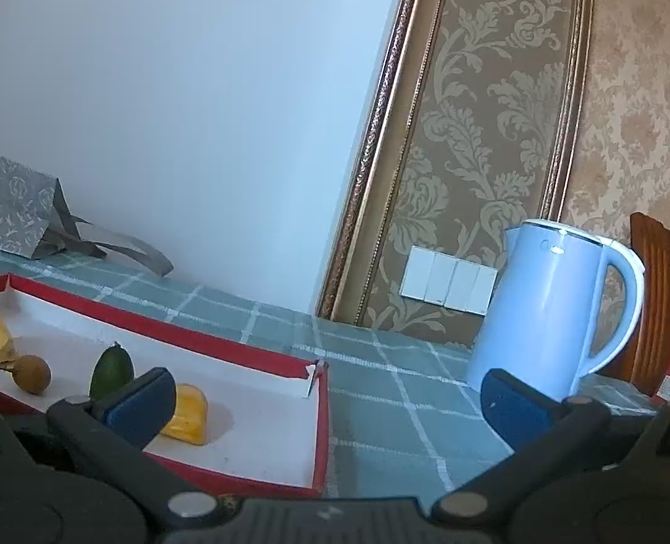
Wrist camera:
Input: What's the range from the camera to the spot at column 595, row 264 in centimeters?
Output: 50.9 centimeters
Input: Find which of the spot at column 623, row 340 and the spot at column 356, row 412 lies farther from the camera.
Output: The spot at column 623, row 340
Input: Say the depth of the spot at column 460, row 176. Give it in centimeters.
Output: 79.5 centimeters
